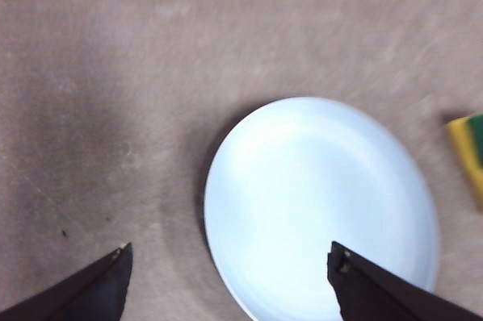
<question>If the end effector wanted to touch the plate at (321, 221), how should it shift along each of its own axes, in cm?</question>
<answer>7.5 to the right, 6.5 down and 15.6 forward</answer>
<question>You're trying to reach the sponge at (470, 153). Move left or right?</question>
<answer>right</answer>
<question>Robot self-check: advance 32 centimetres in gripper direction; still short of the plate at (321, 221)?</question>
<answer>no</answer>
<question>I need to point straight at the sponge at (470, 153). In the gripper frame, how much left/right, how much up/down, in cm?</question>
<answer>23.8 to the right and 3.1 down</answer>
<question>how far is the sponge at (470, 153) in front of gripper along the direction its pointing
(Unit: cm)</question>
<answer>23.8</answer>
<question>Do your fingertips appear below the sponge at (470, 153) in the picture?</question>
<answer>yes</answer>
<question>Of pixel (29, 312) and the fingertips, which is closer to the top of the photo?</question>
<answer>the fingertips</answer>
